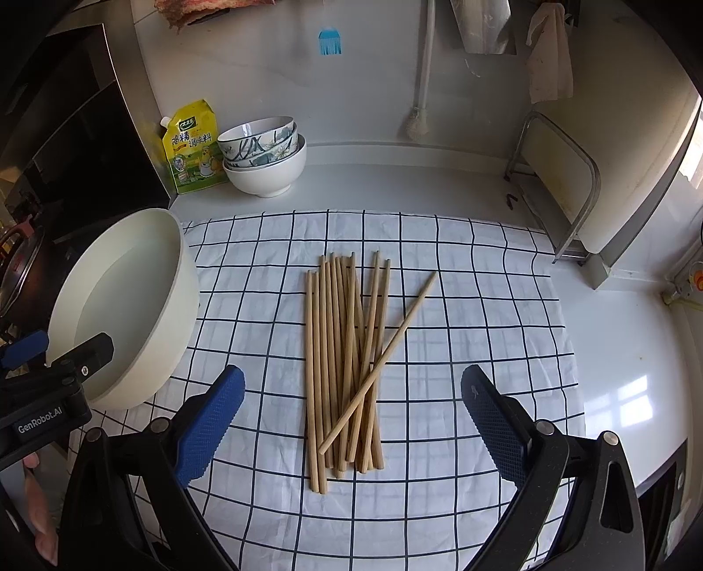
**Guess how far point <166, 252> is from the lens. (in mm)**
319 mm

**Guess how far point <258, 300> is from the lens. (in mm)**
303 mm

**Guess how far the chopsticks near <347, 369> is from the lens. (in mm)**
249 mm

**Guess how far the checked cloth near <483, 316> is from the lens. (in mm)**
284 mm

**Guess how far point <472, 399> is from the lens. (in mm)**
95 mm

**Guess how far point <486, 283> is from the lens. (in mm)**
307 mm

